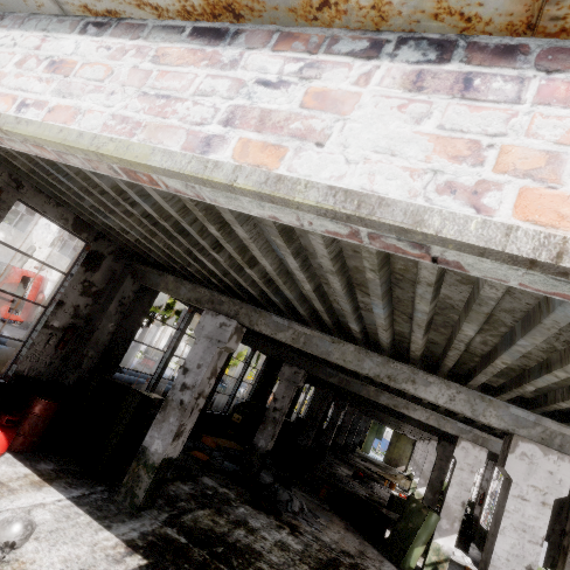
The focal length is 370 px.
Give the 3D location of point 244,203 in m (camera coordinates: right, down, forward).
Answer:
(-0.21, -0.42, 1.96)

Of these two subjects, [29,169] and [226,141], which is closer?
[226,141]

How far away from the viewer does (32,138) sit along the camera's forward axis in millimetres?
2393

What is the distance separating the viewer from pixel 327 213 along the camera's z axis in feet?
5.24

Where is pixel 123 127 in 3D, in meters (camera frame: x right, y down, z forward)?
(-0.91, -0.88, 2.16)

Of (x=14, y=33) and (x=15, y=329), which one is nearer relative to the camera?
(x=14, y=33)

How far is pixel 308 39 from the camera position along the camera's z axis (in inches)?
78.9

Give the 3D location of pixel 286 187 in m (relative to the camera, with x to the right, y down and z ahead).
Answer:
(0.01, -0.43, 1.66)

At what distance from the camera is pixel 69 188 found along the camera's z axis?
6.14 m

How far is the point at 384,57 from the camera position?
1804 mm

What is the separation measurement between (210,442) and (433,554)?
689cm

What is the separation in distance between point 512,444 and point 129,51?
6693mm

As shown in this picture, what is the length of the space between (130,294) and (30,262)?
82.0 feet

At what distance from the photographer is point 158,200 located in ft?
14.9

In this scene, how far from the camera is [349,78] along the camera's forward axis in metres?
1.82

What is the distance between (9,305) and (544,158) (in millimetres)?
25445

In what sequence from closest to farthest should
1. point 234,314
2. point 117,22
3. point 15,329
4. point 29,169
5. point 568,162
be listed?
point 568,162 → point 117,22 → point 29,169 → point 234,314 → point 15,329

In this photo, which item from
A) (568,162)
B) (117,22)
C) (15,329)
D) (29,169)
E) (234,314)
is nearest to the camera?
(568,162)

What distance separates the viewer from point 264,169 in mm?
1751

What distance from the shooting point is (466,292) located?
3.58m

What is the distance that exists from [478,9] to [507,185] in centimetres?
83

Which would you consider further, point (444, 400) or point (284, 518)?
point (284, 518)

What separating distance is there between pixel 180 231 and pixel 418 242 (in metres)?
4.62
